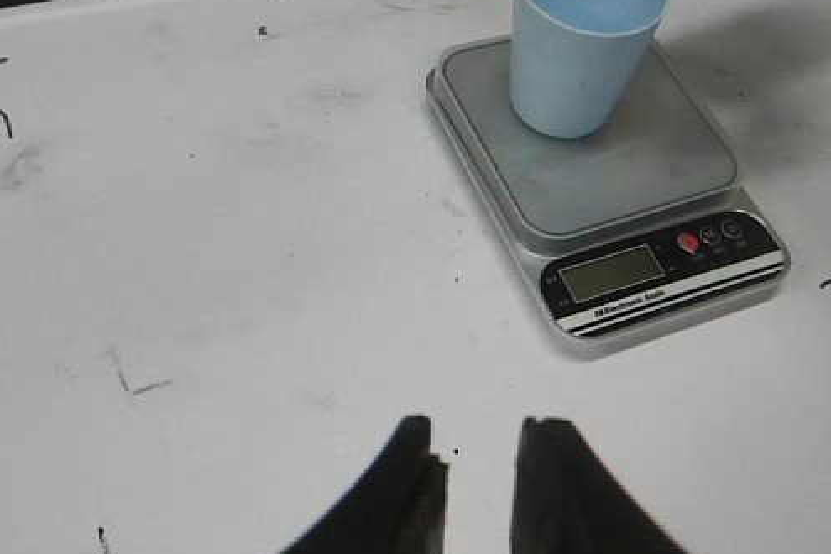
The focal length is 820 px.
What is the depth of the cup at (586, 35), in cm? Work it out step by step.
Real span ~ 6.6 cm
Edges: (512, 27), (648, 42)
Span in pixels = sqrt((648 - 512)**2 + (42 - 27)**2) = 137 px
Distance = focal length * real span / span in pixels = 820 * 6.6 / 137 = 39.5 cm
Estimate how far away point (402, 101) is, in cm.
50.4
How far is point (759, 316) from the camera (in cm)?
45.3
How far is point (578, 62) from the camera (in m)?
0.394
